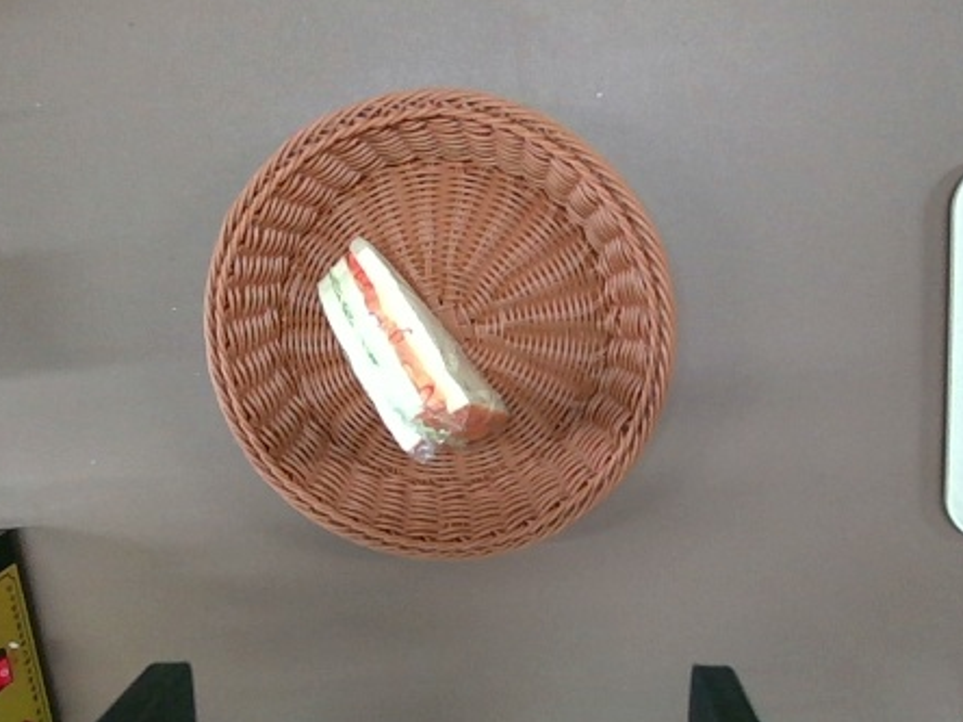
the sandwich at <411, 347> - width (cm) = 5.7
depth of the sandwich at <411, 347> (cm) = 48.3
